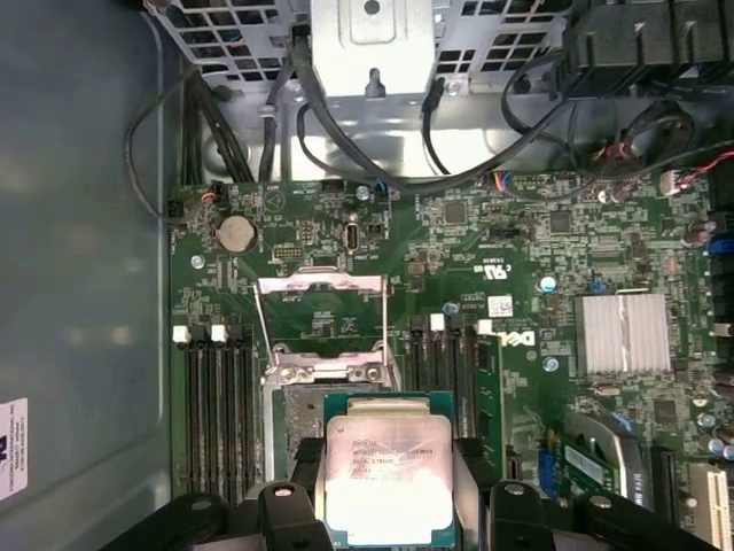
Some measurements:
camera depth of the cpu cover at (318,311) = 25 centimetres
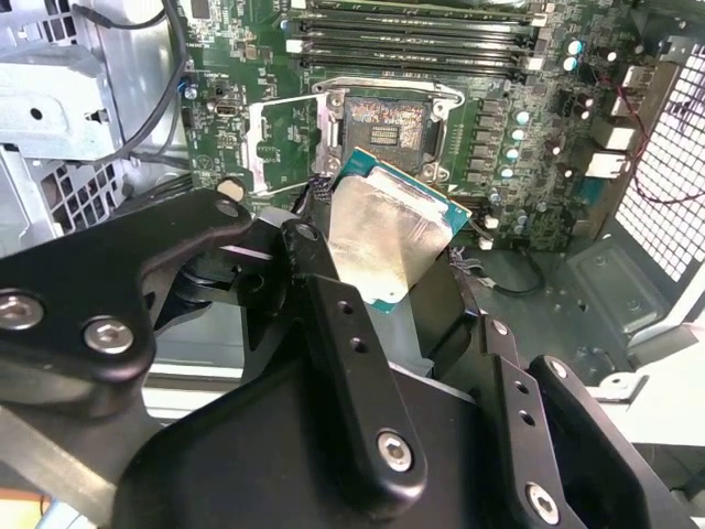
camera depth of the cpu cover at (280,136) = 31 centimetres
